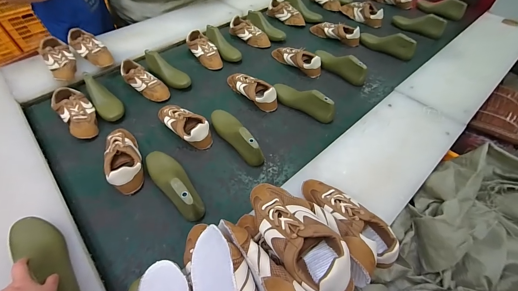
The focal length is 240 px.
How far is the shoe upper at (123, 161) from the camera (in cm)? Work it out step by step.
Edge pixels: (119, 128), (126, 194)
Physical span: about 19.2 cm
Span in the image = sqrt((126 - 119)^2 + (194 - 128)^2) = 66 px
Distance from the camera = focal length * physical span / span in the image = 240 * 19.2 / 66 = 69.8 cm
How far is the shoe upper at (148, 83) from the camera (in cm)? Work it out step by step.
Edge pixels: (121, 64), (167, 100)
Physical span: about 21.8 cm
Span in the image = sqrt((167 - 121)^2 + (100 - 64)^2) = 58 px
Distance from the camera = focal length * physical span / span in the image = 240 * 21.8 / 58 = 90.2 cm
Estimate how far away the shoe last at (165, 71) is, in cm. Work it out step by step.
Edge pixels: (144, 50), (191, 84)
Physical span: about 22.5 cm
Span in the image = sqrt((191 - 144)^2 + (84 - 50)^2) = 58 px
Distance from the camera = focal length * physical span / span in the image = 240 * 22.5 / 58 = 93.1 cm
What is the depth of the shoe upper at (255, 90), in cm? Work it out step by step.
Edge pixels: (229, 75), (276, 109)
Physical span: about 21.2 cm
Span in the image = sqrt((276 - 229)^2 + (109 - 75)^2) = 58 px
Distance from the camera = focal length * physical span / span in the image = 240 * 21.2 / 58 = 87.7 cm
